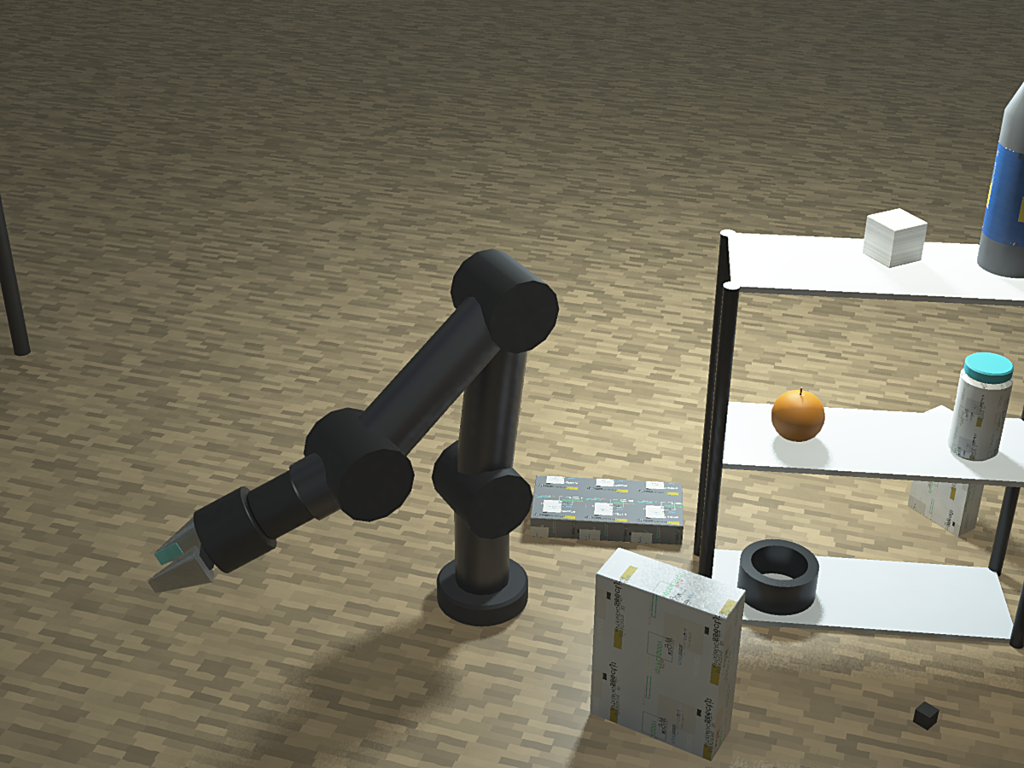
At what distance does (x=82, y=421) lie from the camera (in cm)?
226.1

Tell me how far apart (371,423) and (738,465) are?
464 mm

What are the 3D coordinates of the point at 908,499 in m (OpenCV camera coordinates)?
(0.598, 0.174, 2.076)

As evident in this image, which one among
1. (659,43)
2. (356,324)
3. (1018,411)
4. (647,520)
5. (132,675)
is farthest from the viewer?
(659,43)

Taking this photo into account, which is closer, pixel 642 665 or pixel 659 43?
pixel 642 665

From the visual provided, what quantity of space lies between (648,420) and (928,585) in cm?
56.3

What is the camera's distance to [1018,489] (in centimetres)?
184.1

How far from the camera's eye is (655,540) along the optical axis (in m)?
1.974

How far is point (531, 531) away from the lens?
6.513 feet

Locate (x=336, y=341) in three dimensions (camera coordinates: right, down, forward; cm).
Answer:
(-31.9, -7.7, 250.7)

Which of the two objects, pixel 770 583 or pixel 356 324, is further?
pixel 356 324

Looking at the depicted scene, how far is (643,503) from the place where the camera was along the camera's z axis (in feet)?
6.576

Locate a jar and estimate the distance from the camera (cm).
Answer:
(980, 406), 166.4 cm

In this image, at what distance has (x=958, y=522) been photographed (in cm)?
198.4

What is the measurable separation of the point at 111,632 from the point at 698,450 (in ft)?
3.073

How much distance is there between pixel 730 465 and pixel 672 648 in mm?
260

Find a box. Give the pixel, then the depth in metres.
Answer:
[666,652], 1.568 metres

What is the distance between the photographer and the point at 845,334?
2538 mm

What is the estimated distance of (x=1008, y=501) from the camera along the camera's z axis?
185.2 cm
